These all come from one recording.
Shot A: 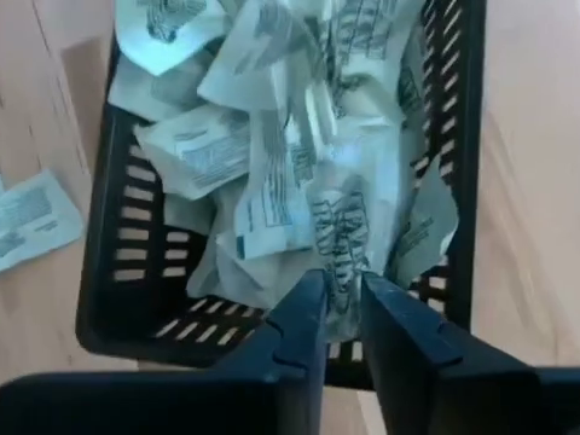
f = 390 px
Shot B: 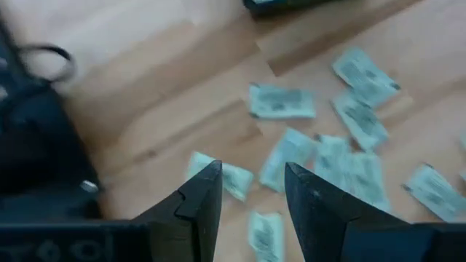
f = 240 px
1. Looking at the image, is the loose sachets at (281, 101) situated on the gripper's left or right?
Right
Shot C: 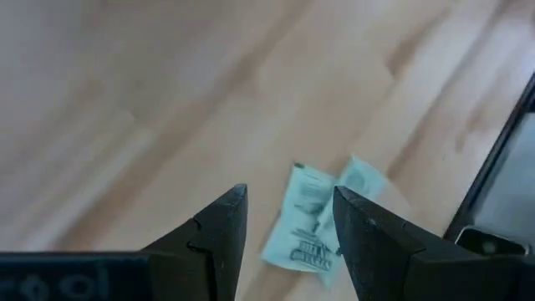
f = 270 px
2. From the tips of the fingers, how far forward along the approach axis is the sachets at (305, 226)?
4.7 centimetres
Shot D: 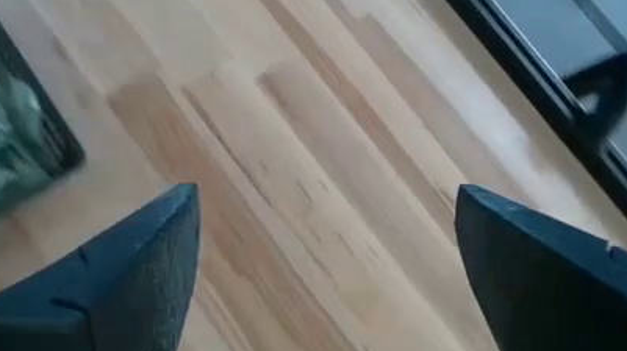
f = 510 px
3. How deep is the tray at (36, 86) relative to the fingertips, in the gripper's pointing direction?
15.5 centimetres
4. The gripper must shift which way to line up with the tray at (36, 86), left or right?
Left
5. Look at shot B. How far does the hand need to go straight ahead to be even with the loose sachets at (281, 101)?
14.0 centimetres
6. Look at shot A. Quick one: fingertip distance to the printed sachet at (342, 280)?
0.2 centimetres
